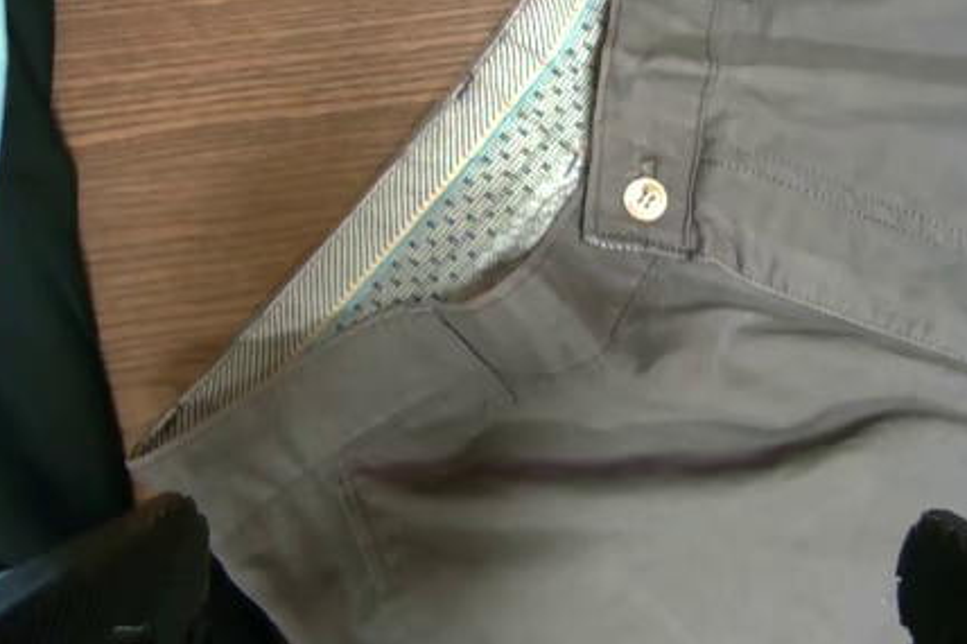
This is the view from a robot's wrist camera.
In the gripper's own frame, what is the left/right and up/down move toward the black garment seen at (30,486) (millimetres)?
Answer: Left: 178 millimetres / down: 100 millimetres.
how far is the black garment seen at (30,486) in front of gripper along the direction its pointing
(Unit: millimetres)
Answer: 118 millimetres.
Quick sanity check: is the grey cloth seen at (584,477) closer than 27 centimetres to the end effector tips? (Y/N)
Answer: Y.
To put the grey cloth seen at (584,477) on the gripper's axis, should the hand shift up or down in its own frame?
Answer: Down.
